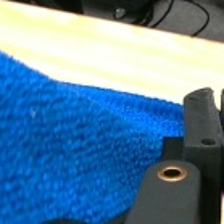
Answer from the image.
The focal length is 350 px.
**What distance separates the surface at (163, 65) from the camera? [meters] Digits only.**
0.306

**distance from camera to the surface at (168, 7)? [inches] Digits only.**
65.7

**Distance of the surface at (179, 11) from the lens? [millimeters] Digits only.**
1628

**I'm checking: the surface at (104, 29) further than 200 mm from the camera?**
Yes.

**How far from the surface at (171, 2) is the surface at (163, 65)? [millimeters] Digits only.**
1503

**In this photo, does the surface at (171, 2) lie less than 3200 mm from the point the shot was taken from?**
Yes.

